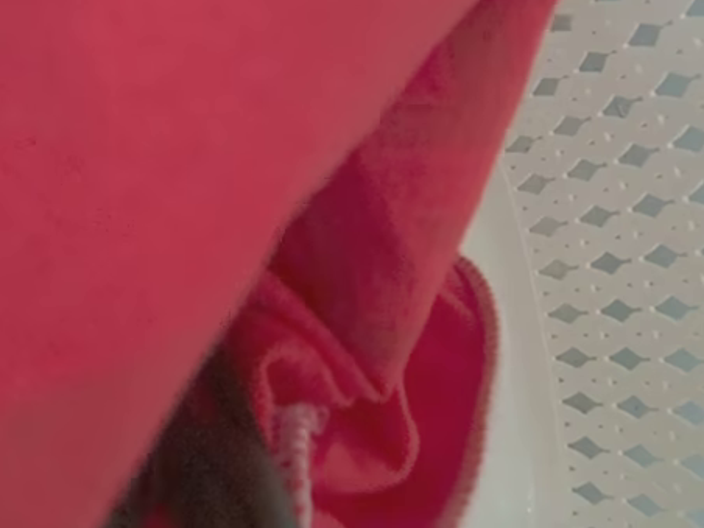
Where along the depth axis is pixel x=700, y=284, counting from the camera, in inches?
7.1 in.
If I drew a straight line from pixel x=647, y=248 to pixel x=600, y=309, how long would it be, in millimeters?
19 mm.
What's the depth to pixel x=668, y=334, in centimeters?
18.6 cm.
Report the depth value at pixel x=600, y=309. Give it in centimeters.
20.0 cm.
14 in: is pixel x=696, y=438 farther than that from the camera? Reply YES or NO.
NO.
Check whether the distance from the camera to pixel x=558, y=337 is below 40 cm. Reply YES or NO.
YES.
